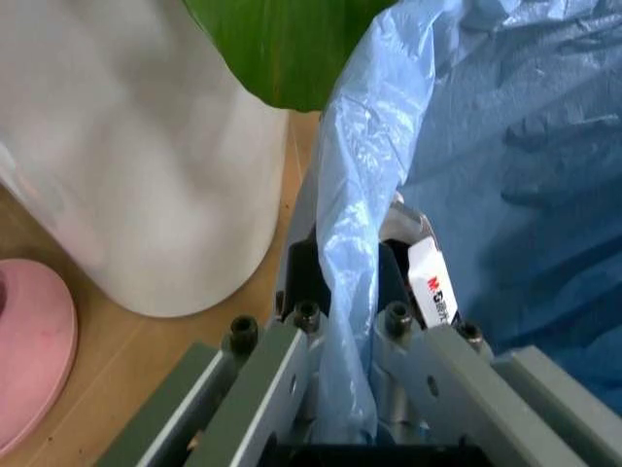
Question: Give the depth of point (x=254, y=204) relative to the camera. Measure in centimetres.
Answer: 39.4

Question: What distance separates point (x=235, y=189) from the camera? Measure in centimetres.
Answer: 34.1

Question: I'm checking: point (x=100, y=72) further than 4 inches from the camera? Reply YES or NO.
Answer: YES

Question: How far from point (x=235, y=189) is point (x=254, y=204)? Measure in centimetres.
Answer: 5.6

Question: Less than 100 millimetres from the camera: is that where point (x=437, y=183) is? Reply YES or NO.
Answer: NO

